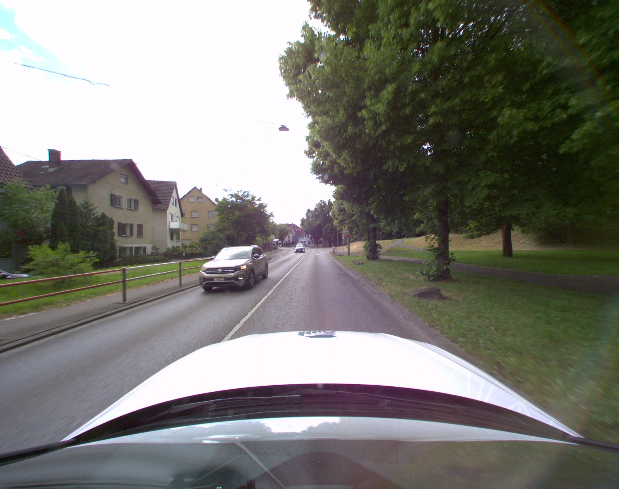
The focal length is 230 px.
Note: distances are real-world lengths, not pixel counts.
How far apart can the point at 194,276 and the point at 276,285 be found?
5.30 metres

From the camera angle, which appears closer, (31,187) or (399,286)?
(399,286)

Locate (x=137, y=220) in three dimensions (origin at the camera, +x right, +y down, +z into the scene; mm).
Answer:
(-18777, -2407, 24719)

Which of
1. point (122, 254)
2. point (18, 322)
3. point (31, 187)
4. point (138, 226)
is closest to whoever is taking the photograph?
point (18, 322)

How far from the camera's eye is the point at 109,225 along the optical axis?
19.1 metres

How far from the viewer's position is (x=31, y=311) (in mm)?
5301

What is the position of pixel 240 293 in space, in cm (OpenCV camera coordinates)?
(-237, 160, 748)

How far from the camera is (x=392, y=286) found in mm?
7028

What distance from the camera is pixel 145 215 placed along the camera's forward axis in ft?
84.7

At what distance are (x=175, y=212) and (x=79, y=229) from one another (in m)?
20.4

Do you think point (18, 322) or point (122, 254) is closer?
point (18, 322)

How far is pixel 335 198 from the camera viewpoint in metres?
11.7

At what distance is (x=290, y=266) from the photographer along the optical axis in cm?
1606

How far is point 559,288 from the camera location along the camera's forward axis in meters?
6.61

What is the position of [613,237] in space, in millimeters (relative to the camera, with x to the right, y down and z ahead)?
(29104, -489, 22519)

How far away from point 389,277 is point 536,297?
4.18 metres

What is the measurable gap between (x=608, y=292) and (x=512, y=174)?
471cm

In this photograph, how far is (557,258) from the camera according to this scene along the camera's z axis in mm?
15887

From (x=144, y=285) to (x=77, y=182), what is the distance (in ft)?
58.2

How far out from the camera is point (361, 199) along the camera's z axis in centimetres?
1046

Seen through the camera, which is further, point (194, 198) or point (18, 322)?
point (194, 198)

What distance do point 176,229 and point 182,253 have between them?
12.1 ft

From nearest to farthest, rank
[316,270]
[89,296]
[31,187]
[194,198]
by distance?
1. [89,296]
2. [316,270]
3. [31,187]
4. [194,198]
